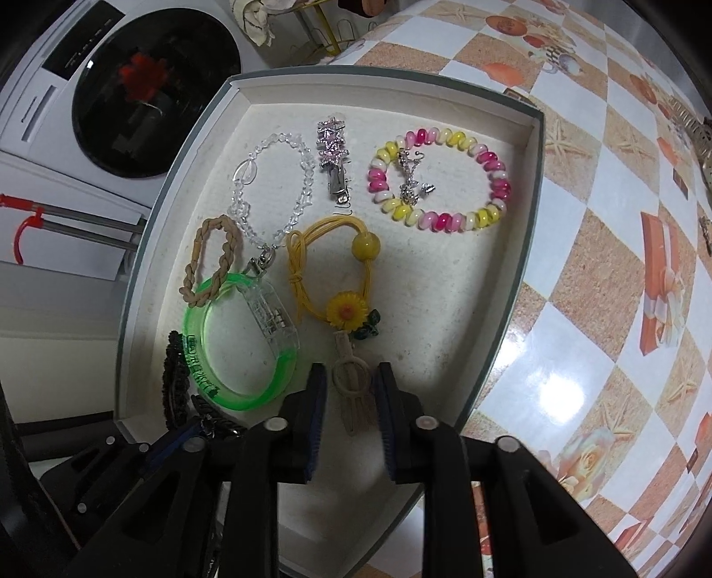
Not the length, the width: how wide is the sunflower? Answer in cm. Round it. Write numbers in words.

Two centimetres.

What's the distance between the shallow white tray at (443, 294) and the sunflower at (347, 310)? Answer in cm. Round it. Write numbers in words.

Five centimetres.

